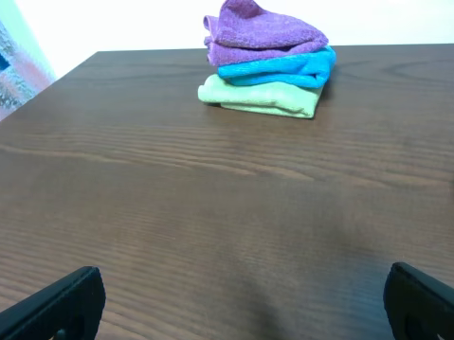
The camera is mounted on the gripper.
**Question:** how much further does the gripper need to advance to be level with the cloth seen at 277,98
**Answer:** ~31.3cm

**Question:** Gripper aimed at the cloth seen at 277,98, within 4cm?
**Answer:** no

